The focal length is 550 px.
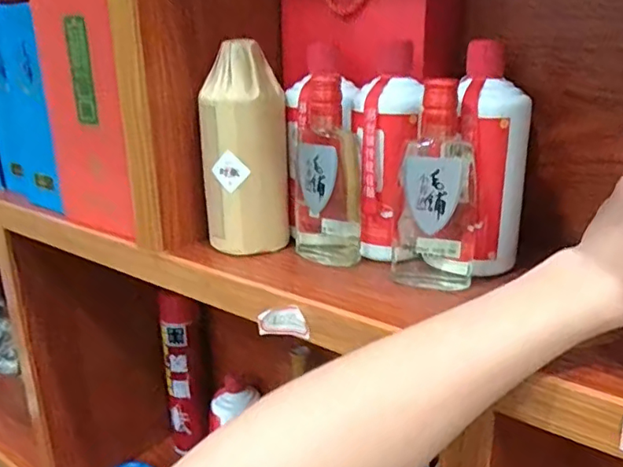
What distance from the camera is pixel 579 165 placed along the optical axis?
507 mm

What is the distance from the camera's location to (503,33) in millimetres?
511

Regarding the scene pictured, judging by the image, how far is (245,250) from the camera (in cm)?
51.4

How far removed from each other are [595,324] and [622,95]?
0.280 meters

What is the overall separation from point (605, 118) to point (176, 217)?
1.346 ft

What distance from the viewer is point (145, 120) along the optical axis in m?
0.492

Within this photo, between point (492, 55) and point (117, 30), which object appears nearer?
point (492, 55)

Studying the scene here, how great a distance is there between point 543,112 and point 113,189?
468mm

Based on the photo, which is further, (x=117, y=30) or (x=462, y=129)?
(x=117, y=30)

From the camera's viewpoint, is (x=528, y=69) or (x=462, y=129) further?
(x=528, y=69)

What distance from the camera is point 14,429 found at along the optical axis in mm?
1377

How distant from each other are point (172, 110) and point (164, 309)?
47.3 centimetres

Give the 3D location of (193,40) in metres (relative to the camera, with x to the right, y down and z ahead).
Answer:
(-0.107, -0.175, 0.507)

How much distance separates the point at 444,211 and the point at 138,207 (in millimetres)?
285

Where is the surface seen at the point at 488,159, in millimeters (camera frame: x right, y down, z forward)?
(137, -58, 419)

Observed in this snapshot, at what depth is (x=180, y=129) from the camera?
0.511 metres

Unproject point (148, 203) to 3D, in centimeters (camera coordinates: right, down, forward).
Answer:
(-15.1, -2.8, 52.2)

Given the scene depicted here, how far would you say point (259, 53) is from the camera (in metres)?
0.485

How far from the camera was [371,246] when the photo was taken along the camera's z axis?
0.488m

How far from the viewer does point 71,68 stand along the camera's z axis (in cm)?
55.5

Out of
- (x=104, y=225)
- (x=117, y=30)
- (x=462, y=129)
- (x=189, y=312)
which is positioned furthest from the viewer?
(x=189, y=312)

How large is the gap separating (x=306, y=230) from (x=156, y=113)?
0.167 meters

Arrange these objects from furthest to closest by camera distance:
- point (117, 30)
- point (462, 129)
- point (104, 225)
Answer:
point (104, 225) > point (117, 30) > point (462, 129)
